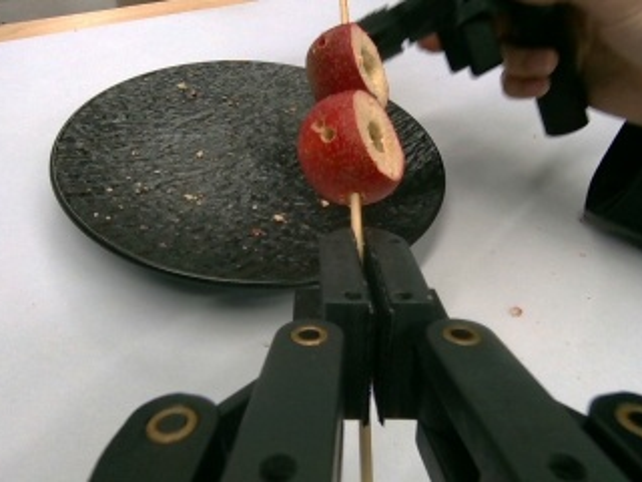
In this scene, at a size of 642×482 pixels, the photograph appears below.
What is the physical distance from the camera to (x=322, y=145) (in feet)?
0.306

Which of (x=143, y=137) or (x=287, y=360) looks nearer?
(x=287, y=360)

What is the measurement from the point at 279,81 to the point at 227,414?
0.282 meters

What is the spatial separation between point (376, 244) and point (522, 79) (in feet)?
0.642

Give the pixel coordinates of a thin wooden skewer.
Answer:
[356,213]

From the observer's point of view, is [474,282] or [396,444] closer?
[396,444]

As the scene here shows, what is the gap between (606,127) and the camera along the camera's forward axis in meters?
0.361

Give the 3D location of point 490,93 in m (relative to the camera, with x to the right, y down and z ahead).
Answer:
(0.148, -0.129, 0.381)

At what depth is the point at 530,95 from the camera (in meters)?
0.245

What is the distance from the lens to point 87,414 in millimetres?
150

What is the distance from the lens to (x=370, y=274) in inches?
3.70

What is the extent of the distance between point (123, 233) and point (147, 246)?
13 millimetres

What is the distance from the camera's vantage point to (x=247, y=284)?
17.0cm

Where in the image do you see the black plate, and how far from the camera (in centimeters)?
(171, 181), 22.7 centimeters

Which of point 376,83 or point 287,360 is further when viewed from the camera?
point 376,83

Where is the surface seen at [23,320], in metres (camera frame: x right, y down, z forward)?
(-0.119, 0.032, 0.172)

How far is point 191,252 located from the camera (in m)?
0.185

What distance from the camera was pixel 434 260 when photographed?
8.87 inches

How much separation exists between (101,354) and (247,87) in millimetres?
205
